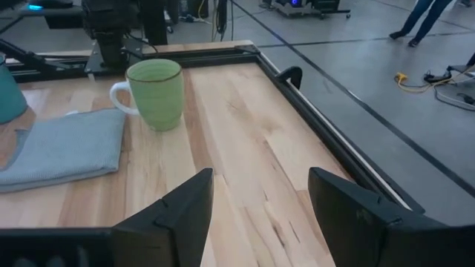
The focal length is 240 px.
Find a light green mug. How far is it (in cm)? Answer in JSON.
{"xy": [154, 84], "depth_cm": 35.9}
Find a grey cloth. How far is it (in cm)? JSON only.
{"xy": [68, 147], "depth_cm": 36.4}
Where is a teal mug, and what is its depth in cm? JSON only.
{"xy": [13, 106], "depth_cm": 43.6}
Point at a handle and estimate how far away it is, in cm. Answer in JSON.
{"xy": [122, 85], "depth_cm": 38.9}
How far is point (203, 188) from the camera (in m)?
0.085
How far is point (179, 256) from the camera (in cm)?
6.5
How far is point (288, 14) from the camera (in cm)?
429.7
